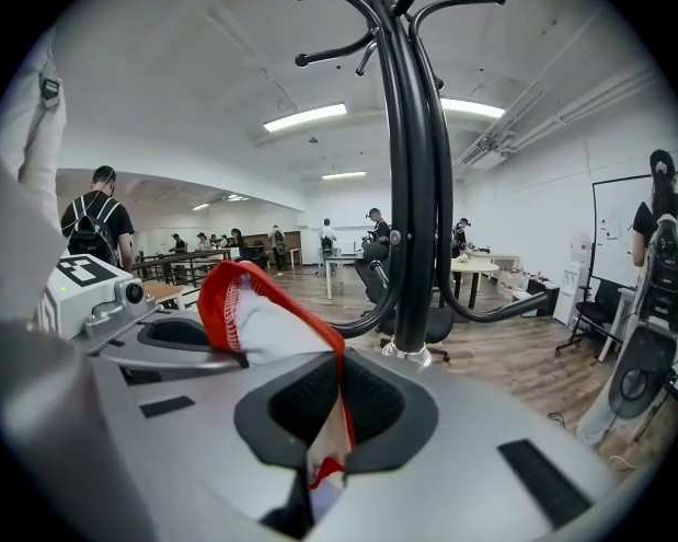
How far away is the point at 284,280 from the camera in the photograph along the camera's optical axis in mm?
4282

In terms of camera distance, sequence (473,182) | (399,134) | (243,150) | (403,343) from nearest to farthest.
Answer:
(399,134) < (403,343) < (243,150) < (473,182)

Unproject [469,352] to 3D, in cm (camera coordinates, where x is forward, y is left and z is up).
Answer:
(130.7, -128.7, -81.0)

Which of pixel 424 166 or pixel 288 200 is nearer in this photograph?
pixel 424 166

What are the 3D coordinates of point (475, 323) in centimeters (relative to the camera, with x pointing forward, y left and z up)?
(176.3, -178.5, -69.5)

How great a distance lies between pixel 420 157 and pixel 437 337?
1.178 metres

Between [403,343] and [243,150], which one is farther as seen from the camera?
[243,150]

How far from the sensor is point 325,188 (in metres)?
5.244

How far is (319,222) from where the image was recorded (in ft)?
18.147

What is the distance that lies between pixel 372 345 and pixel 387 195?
16.006 feet

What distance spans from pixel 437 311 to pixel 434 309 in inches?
1.96

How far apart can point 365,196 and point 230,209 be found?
15.617 ft

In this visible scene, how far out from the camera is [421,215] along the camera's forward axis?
12.3 centimetres

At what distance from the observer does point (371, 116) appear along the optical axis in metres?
2.457

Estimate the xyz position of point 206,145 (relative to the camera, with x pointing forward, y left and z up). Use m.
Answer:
(2.004, 2.285, 2.150)

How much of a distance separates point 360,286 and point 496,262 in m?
3.424

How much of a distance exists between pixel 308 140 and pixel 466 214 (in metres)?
5.211

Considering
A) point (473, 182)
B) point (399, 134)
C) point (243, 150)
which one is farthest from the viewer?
point (473, 182)

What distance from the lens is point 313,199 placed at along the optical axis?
5360mm

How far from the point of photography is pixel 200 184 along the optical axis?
2102 millimetres

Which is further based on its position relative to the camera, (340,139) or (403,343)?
(340,139)

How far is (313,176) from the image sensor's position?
16.981 feet

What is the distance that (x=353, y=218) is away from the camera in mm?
5353
